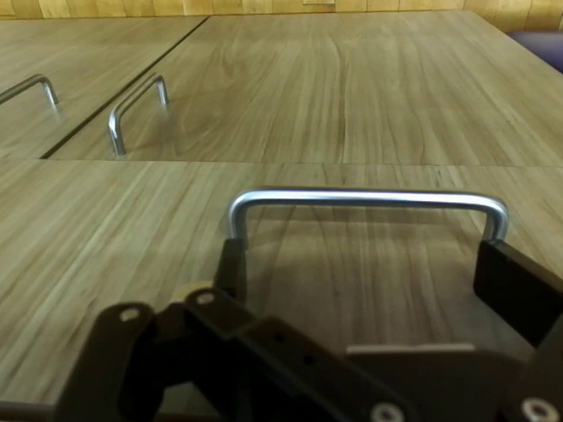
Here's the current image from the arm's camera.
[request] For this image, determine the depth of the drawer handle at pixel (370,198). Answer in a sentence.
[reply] I'd estimate 0.164 metres.
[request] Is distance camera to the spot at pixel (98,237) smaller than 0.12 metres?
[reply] no
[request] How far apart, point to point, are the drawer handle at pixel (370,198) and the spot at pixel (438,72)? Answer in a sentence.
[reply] The distance is about 0.327 metres.
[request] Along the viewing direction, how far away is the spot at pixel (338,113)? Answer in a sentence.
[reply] I'd estimate 0.357 metres.
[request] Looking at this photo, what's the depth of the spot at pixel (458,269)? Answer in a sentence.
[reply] It's about 0.168 metres away.
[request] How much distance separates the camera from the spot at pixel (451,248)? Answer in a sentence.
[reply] It's 0.179 metres away.
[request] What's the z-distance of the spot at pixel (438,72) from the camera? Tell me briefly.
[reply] Somewhere near 0.434 metres.
